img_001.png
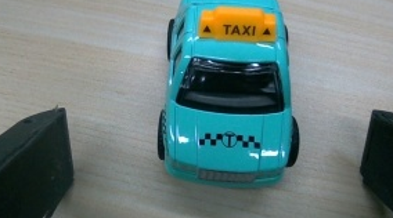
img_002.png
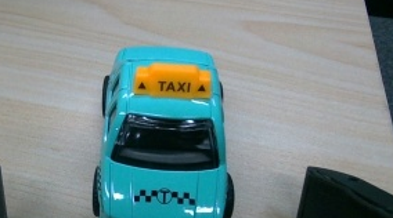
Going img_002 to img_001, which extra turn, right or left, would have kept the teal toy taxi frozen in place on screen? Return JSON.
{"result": "right"}
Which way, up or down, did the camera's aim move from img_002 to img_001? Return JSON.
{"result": "down"}
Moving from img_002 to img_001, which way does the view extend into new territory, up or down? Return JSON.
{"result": "down"}
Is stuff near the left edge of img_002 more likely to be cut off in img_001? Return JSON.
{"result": "no"}
